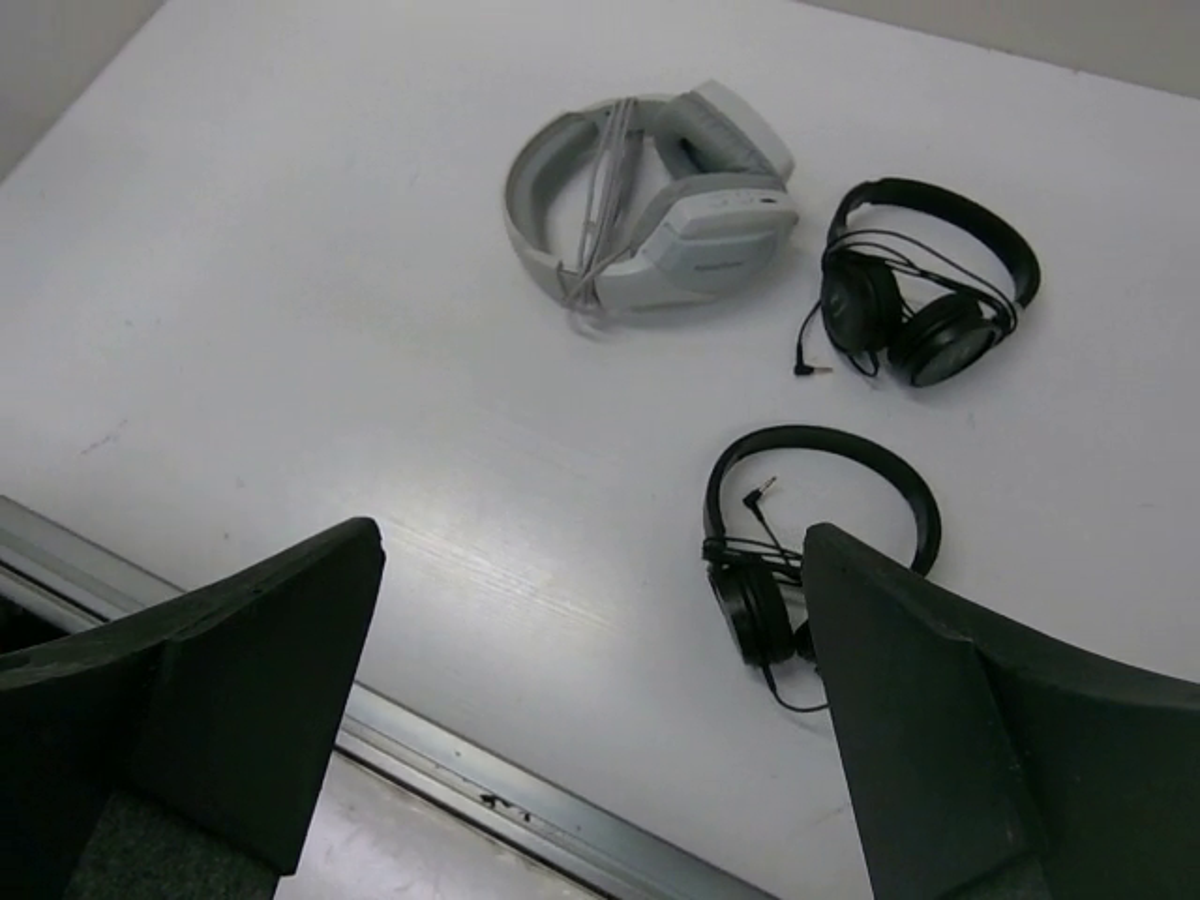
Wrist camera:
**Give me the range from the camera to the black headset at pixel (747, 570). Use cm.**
43.8cm.

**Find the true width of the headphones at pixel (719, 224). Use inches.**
8.4in.

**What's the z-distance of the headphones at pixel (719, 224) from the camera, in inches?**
19.6in.

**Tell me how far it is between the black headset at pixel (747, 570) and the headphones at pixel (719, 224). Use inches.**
9.1in.

